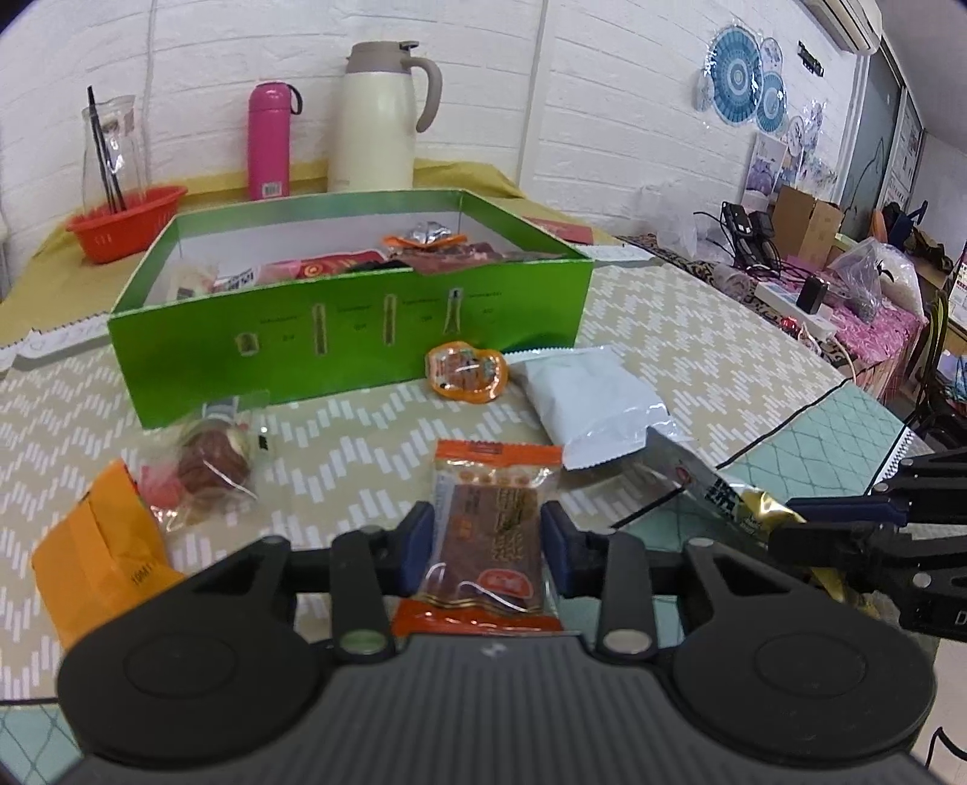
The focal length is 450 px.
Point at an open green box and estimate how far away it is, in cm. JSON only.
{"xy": [337, 344], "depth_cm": 22.1}
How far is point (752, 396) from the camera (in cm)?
30.5
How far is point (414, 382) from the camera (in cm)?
25.9
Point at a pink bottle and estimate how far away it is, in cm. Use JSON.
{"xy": [268, 140], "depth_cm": 48.7}
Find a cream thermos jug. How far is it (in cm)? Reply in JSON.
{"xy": [380, 119], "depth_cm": 52.0}
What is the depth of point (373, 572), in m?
0.08
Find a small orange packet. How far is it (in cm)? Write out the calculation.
Position in the image: (467, 371)
Endpoints: (426, 365), (507, 379)
Apparent size = √((507 − 426)² + (379 − 365)²) = 82 px
Physical size ≈ 4.7 cm
Depth = focal length × physical size ÷ apparent size = 450 × 4.7 ÷ 82 = 25.8 cm
